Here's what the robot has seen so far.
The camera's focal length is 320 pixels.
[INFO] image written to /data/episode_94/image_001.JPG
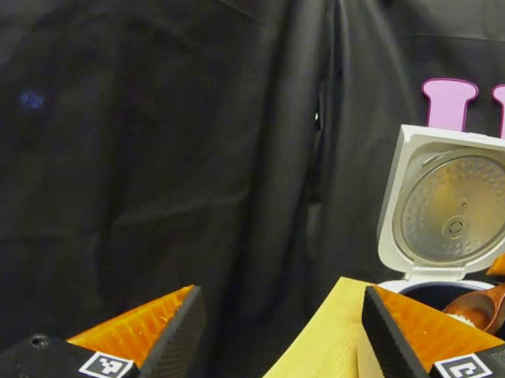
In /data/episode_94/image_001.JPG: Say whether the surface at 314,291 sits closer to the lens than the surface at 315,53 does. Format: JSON {"estimate": false}
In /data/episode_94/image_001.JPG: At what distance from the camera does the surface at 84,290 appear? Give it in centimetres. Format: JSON {"estimate_cm": 36.4}
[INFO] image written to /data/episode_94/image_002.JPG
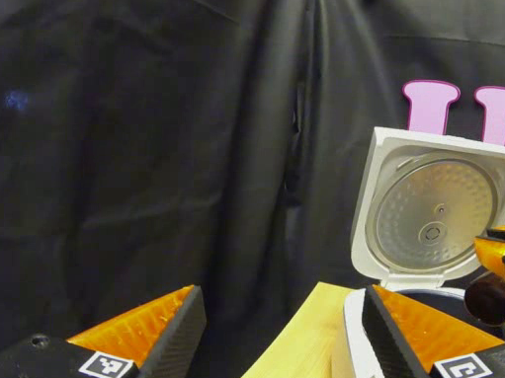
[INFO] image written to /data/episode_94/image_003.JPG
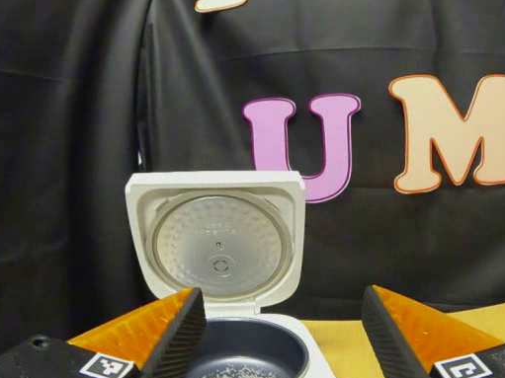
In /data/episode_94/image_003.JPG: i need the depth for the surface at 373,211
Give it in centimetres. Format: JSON {"estimate_cm": 71.3}
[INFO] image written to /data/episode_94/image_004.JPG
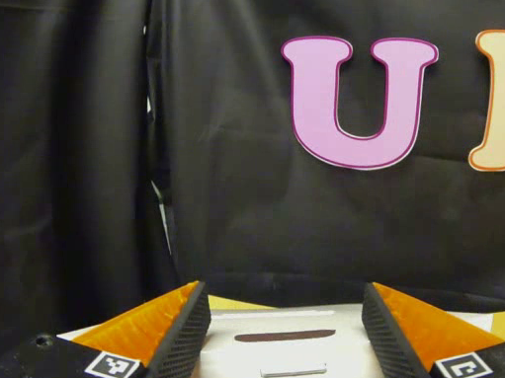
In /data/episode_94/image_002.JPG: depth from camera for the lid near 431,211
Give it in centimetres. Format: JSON {"estimate_cm": 37.7}
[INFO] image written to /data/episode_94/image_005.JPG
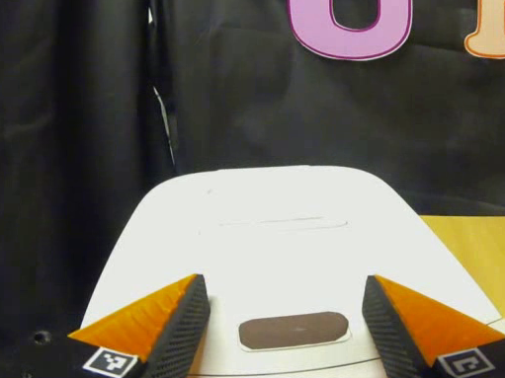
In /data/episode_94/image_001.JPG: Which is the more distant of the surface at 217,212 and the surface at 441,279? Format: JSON {"estimate": "surface at 217,212"}
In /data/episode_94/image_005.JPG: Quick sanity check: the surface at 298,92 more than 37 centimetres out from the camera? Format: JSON {"estimate": true}
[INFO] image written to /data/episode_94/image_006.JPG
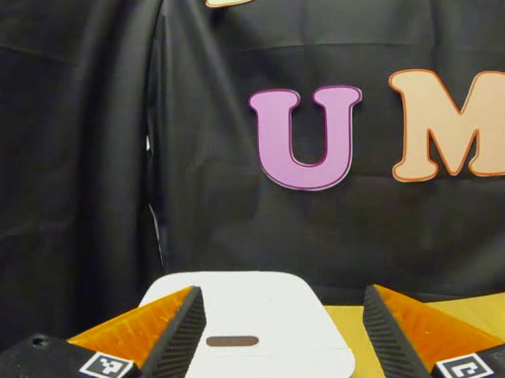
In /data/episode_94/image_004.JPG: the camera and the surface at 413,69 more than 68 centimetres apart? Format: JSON {"estimate": false}
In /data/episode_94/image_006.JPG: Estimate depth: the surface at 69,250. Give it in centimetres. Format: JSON {"estimate_cm": 55.9}
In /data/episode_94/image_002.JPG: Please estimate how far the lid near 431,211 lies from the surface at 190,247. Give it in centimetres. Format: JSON {"estimate_cm": 40.5}
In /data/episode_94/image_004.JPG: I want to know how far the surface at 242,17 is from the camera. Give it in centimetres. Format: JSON {"estimate_cm": 41.9}
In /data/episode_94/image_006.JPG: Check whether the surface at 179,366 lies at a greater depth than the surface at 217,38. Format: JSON {"estimate": false}
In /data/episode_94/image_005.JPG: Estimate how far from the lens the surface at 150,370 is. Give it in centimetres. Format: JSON {"estimate_cm": 8.3}
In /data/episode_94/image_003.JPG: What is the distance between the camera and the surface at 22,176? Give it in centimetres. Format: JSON {"estimate_cm": 48.9}
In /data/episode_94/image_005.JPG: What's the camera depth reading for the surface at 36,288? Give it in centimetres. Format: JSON {"estimate_cm": 38.3}
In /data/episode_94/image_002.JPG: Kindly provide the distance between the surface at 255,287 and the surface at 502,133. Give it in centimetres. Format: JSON {"estimate_cm": 77.7}
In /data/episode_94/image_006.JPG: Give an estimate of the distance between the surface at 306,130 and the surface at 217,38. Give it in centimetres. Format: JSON {"estimate_cm": 34.7}
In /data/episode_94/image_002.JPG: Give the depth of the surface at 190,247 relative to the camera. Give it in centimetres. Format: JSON {"estimate_cm": 56.0}
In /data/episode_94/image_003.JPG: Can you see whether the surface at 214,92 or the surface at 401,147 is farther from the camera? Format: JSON {"estimate": "surface at 214,92"}
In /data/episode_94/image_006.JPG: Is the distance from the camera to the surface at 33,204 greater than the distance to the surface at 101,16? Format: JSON {"estimate": false}
